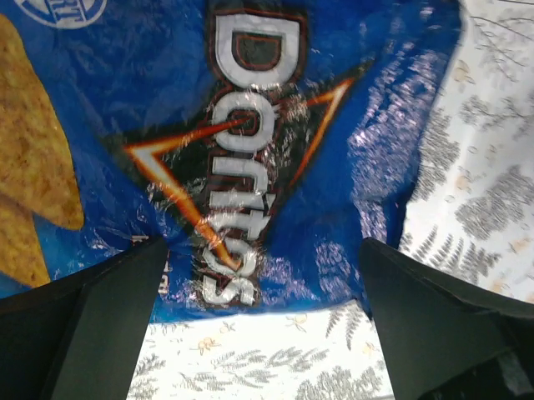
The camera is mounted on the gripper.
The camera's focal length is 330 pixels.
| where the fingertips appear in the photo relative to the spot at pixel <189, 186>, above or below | below |
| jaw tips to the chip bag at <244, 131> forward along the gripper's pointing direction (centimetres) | 2.6 |
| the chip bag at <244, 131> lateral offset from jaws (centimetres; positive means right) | -0.6 |
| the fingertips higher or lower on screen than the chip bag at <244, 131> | lower |
